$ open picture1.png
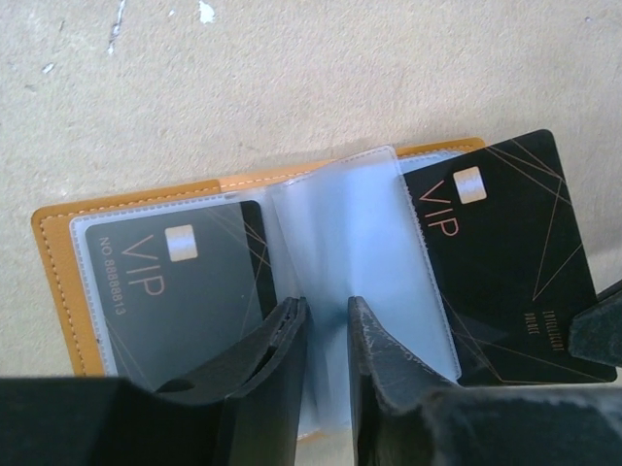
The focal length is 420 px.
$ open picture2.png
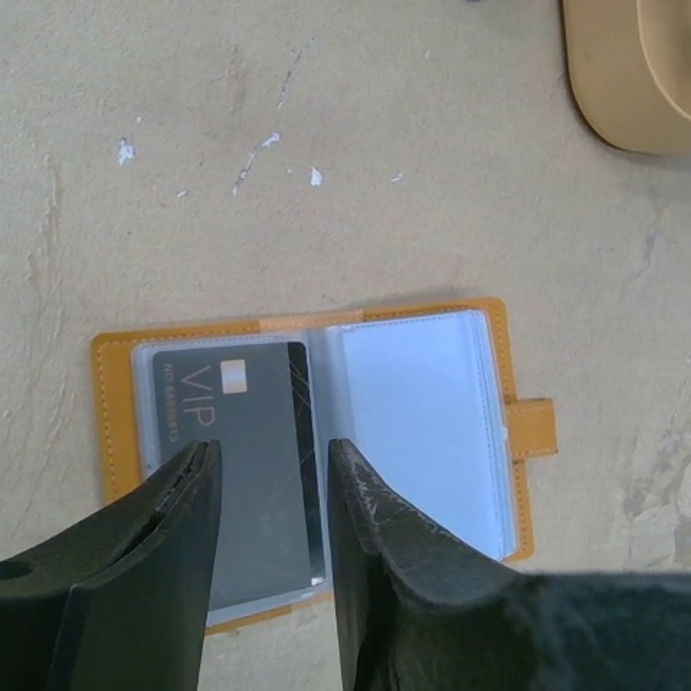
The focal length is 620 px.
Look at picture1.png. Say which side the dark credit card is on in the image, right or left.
right

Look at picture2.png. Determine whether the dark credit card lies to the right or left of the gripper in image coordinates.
left

